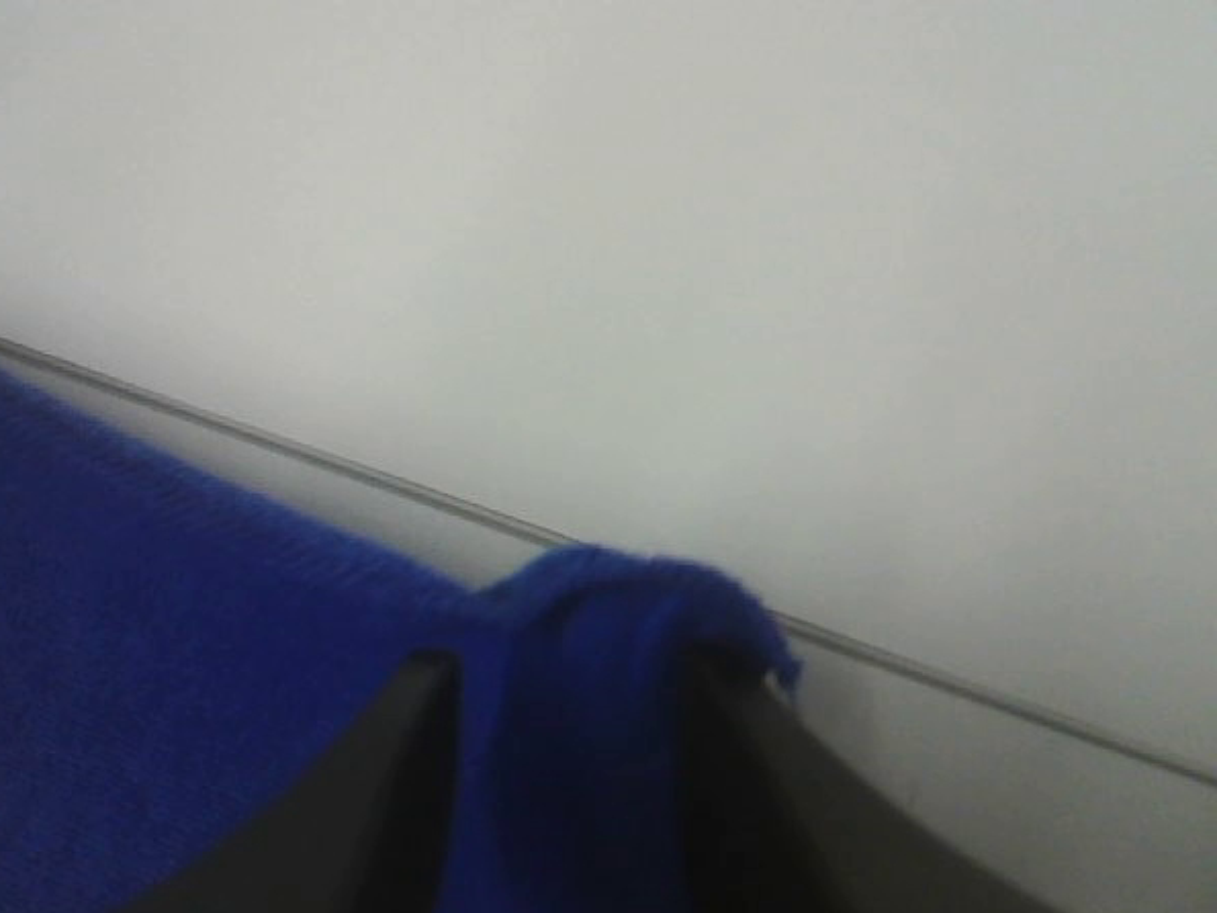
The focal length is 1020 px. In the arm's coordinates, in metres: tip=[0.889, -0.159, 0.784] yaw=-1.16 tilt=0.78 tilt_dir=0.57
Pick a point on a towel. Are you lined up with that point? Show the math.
Towel: at (142, 639)
Going straight down, the gripper lands at: (604, 768)
Gap right in the image: about -0.079 m
Gap up in the image: about 0.022 m
Image right, in the arm's axes = (cos(yaw), sin(yaw)) = (cos(-1.16), sin(-1.16)) = (0.399, -0.917)
Image up, in the arm's axes = (-sin(yaw), cos(yaw)) = (0.917, 0.399)
Move = gap right * image right + gap up * image up = -0.079 * (0.399, -0.917) + 0.022 * (0.917, 0.399) = (-0.011, 0.081) m
Target = tip + move = (0.889, -0.159) + (-0.011, 0.081) = (0.878, -0.078) m
Length of the move = sqrt((-0.011)^2 + 0.081^2) = 0.082 m
Lined up (within 0.02 m)? 0.082 >= 0.02, so no
